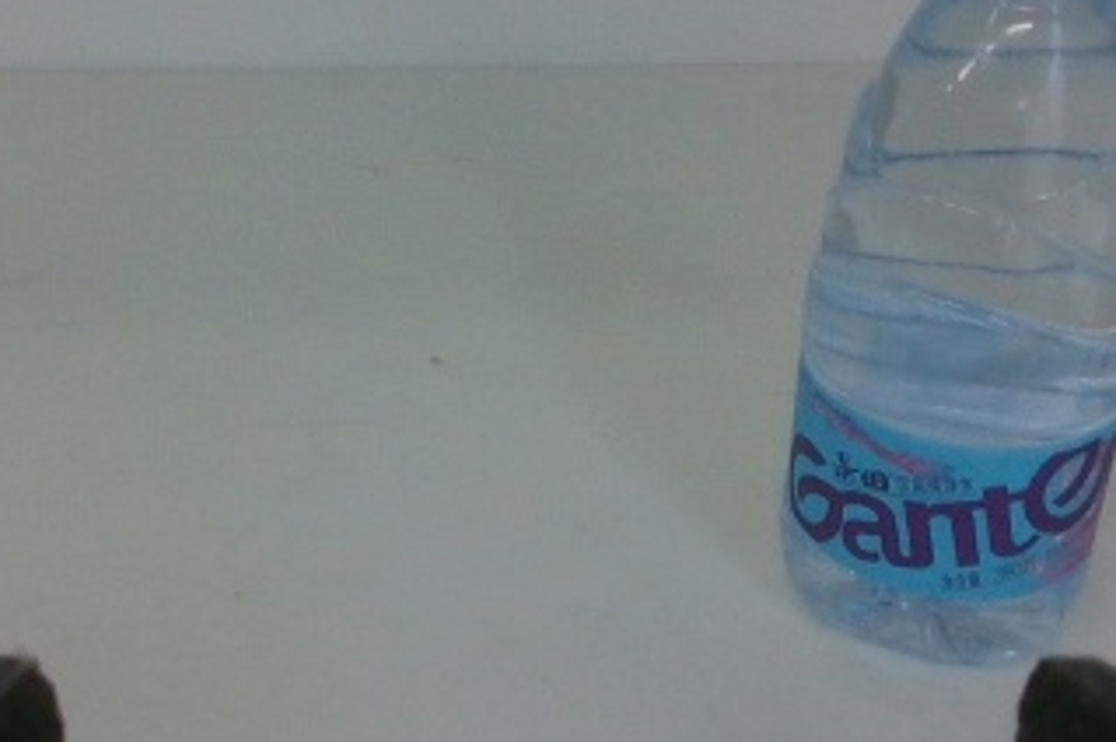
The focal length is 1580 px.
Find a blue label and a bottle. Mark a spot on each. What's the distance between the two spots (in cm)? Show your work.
Blue label: at (953, 519), depth ≈ 31.3 cm
Bottle: at (991, 211), depth ≈ 28.7 cm
Gap across the image ≈ 5.9 cm
Depth gap = 31.3 − 28.7 = 2.6 cm
Distance = √(gap across the image² + depth gap²) = √(5.9² + 2.6²) = 6.4 cm
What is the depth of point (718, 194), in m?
0.541
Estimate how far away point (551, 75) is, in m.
0.634
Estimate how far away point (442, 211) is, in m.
0.529
